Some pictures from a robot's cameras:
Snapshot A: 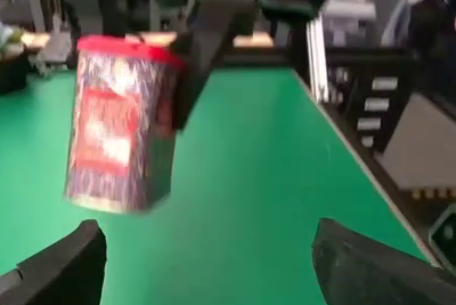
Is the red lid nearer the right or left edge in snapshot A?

Left

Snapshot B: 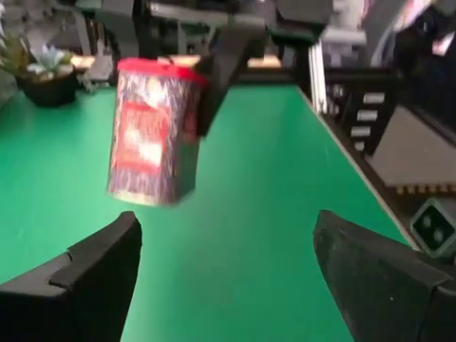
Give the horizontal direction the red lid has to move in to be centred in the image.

Right

